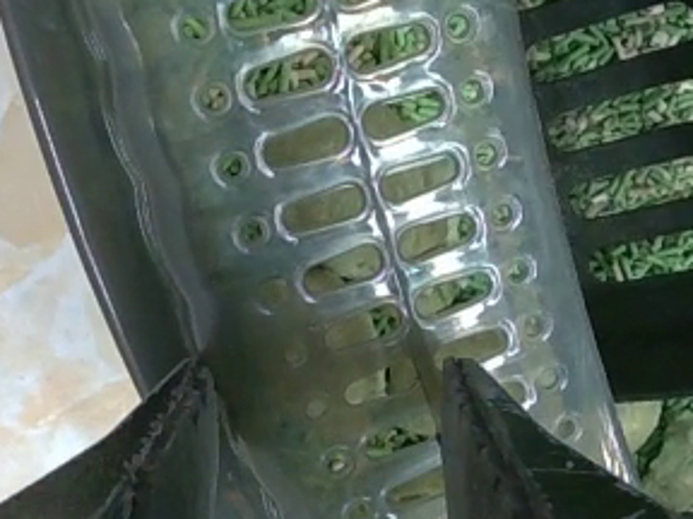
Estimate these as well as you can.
Which one is deeper in the image, the surface at [10, 154] or the surface at [468, 251]?
The surface at [10, 154]
which is deeper the surface at [75, 335] or the surface at [90, 51]
The surface at [75, 335]
Out of the surface at [234, 3] and the surface at [111, 510], which one is the farther away?
The surface at [234, 3]
Distance of the surface at [70, 212] from the lens?
About 14.1cm
Estimate, in the real 3D scene, the distance from the surface at [10, 154] to the surface at [75, 335].
About 4.3cm
What is the distance between the surface at [70, 212] and the surface at [111, 510], measured point to point?
About 6.5cm
